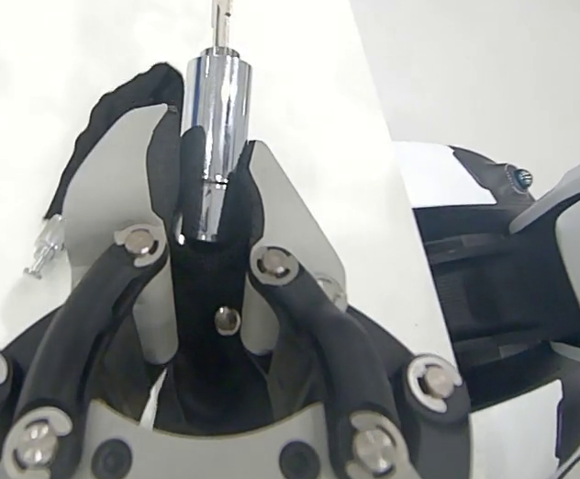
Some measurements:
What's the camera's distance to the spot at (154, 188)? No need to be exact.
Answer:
0.10 metres, roughly.
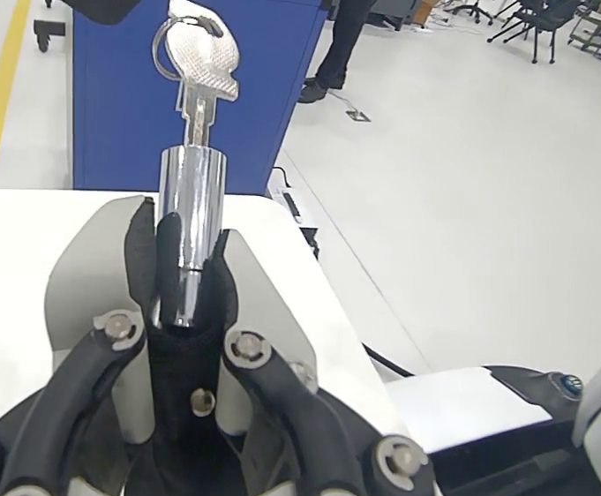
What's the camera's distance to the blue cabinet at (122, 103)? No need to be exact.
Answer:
1.02 metres, roughly.
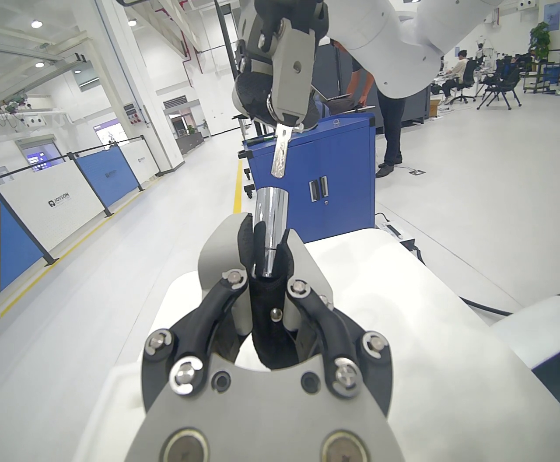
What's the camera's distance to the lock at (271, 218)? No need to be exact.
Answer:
0.12 metres, roughly.
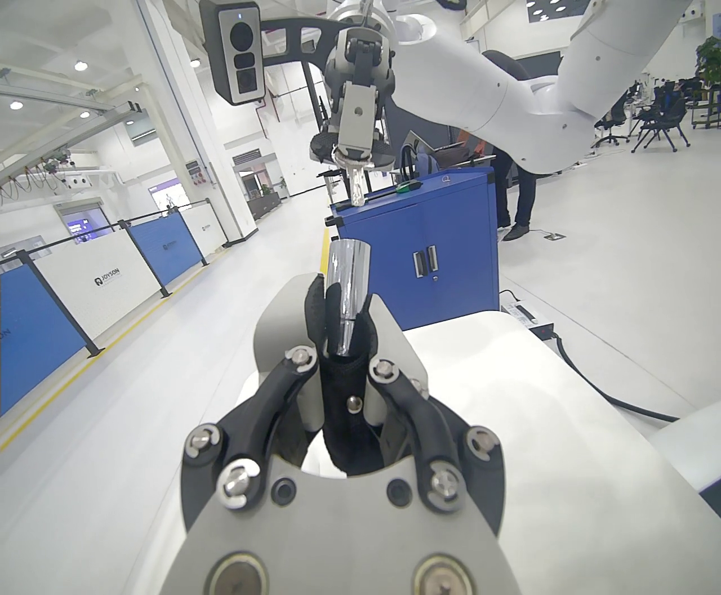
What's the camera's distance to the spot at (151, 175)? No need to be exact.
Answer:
5.29 metres, roughly.
